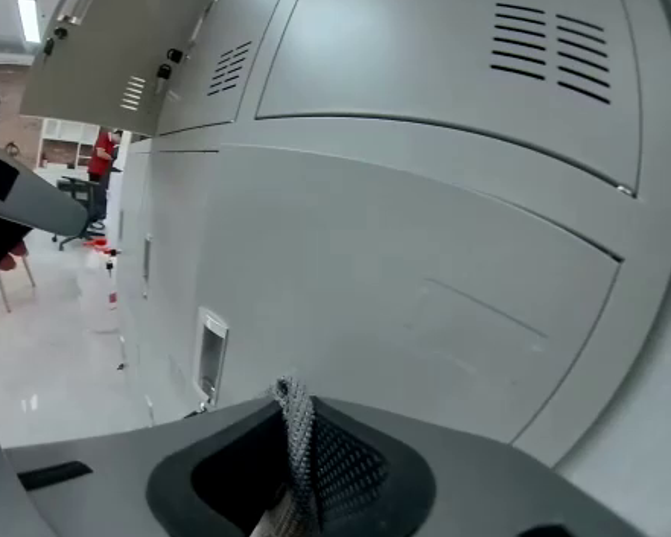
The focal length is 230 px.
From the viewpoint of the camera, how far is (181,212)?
0.829 feet

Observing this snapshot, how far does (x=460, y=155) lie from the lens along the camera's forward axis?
107mm

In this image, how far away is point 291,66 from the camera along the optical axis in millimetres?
157

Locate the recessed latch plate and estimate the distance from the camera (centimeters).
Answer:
(209, 346), 18.9 centimeters

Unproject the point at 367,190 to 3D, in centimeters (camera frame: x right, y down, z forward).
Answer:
(1.8, -4.2, 12.2)

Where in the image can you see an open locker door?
(114,34)

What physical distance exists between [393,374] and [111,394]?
1052 millimetres

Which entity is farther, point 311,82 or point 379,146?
point 311,82

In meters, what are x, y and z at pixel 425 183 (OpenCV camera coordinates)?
(0.045, -0.043, 0.110)

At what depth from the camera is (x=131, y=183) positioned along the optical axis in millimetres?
401

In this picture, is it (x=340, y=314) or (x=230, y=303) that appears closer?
(x=340, y=314)

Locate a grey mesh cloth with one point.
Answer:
(303, 444)

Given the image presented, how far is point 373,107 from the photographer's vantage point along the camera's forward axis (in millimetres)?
128

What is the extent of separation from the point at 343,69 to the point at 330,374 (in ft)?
0.682

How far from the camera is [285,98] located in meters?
0.161

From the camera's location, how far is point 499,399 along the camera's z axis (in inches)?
3.77

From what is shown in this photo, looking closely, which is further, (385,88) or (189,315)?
(189,315)

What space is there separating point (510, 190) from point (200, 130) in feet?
1.011

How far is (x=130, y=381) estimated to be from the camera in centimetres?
53.5
